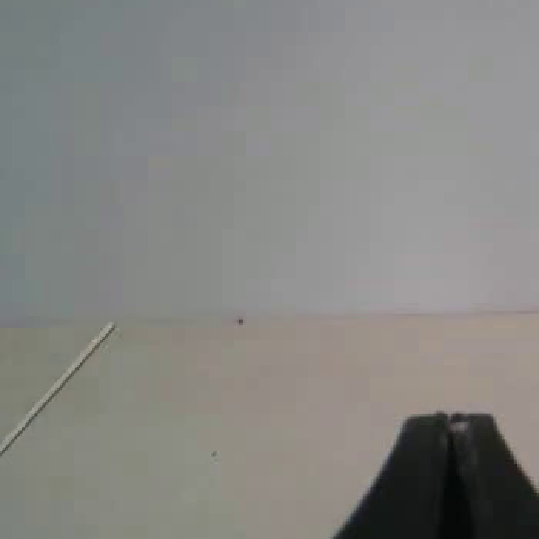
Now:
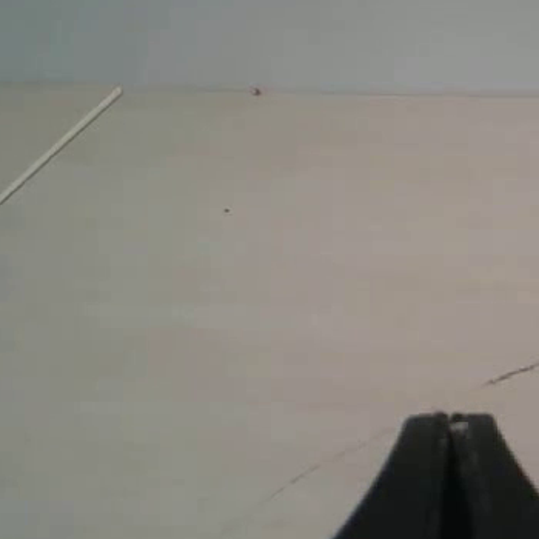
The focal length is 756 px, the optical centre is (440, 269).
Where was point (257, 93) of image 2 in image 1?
[241, 322]
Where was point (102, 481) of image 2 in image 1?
out of view
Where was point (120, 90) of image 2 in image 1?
[111, 324]
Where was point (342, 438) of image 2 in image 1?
out of view
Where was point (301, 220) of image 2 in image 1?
[283, 460]
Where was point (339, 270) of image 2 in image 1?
[321, 514]
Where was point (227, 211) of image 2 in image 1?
[212, 453]
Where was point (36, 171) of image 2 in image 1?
[29, 419]
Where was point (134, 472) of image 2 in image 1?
out of view
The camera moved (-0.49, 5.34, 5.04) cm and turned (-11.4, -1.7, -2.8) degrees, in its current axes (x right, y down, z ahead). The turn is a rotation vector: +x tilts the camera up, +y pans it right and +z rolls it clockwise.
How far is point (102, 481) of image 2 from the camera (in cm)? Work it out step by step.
In image 1: out of view, so can't triangulate
Estimated depth ≈ 33.6 cm
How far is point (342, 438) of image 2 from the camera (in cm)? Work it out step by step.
In image 1: out of view, so can't triangulate
Estimated depth ≈ 35.2 cm
